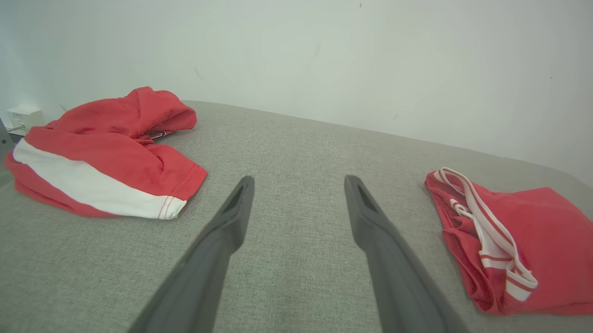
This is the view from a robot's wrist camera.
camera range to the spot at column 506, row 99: 0.608 m.
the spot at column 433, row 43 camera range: 0.551 m.
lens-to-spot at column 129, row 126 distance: 0.268 m.
